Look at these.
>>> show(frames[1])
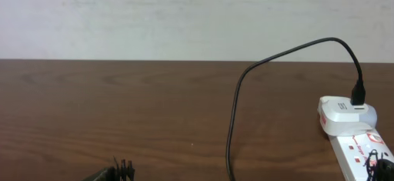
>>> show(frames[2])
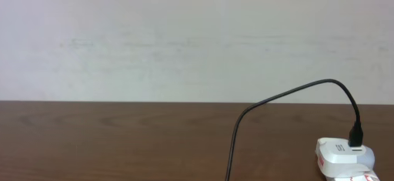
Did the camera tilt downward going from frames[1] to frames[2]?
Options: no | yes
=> no
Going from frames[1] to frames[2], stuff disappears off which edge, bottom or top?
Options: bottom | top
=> bottom
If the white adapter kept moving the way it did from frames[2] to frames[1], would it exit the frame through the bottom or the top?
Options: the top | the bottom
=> the top
